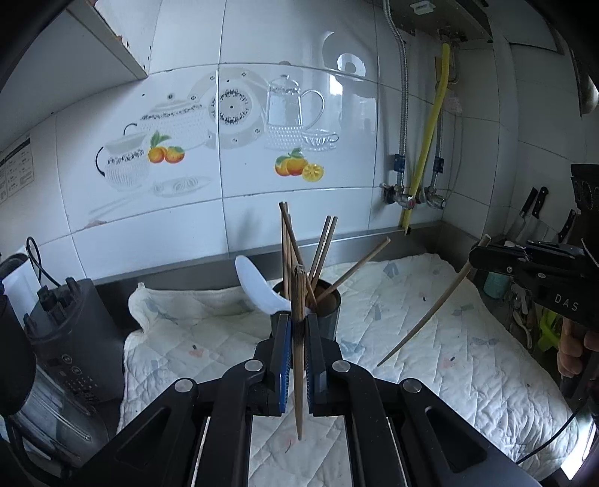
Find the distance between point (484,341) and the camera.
0.340m, roughly.

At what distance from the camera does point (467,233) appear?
Around 0.557m.

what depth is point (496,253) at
Around 0.130m.

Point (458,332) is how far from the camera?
0.372m from the camera.

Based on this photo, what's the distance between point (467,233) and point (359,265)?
They're about 0.493m apart.

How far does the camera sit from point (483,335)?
0.353m or so.

